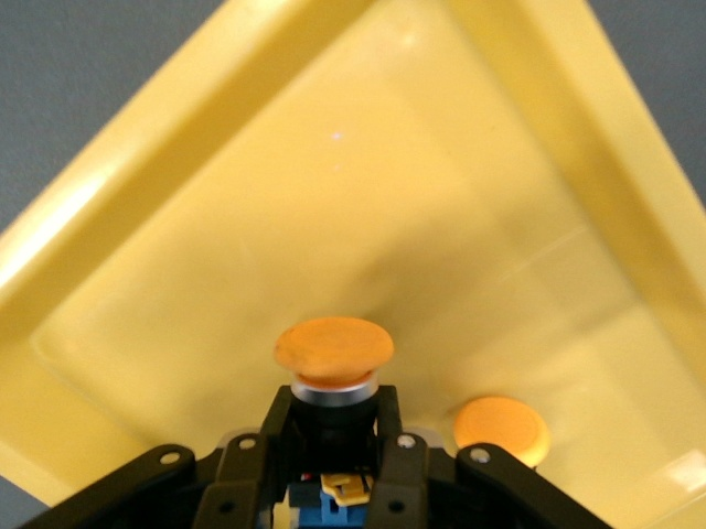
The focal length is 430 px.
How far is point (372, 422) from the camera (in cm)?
13.7
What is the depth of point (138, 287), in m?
0.18
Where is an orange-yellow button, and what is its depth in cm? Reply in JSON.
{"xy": [332, 347], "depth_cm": 13.9}
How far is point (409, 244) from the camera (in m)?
0.17
